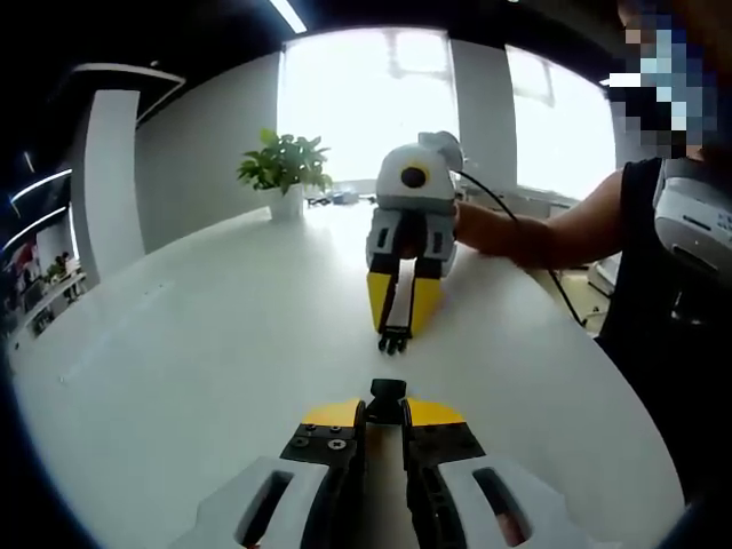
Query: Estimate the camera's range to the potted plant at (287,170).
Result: 731 millimetres
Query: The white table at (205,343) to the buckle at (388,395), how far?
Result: 174 millimetres
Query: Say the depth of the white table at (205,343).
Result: 180 millimetres
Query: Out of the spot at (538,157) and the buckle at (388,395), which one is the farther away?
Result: the spot at (538,157)
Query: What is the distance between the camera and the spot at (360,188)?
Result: 2119 millimetres
